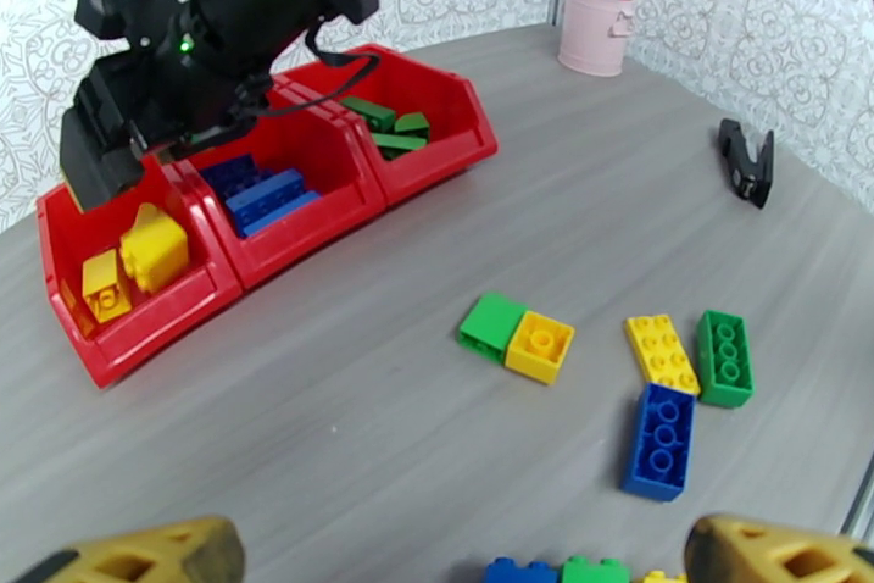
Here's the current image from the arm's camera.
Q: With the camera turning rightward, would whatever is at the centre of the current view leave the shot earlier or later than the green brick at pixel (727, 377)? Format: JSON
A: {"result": "earlier"}
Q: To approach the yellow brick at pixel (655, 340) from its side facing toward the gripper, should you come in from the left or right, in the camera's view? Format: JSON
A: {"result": "left"}
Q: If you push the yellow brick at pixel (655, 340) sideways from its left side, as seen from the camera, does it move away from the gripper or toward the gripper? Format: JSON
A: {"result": "away from the gripper"}
